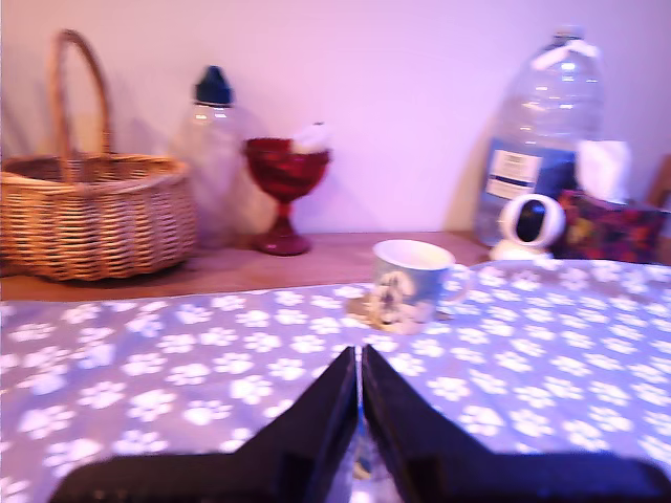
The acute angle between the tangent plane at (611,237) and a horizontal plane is 87 deg.
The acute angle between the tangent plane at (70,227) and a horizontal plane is 89 deg.
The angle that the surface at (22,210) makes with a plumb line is 1 deg.
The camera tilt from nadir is 69 deg.
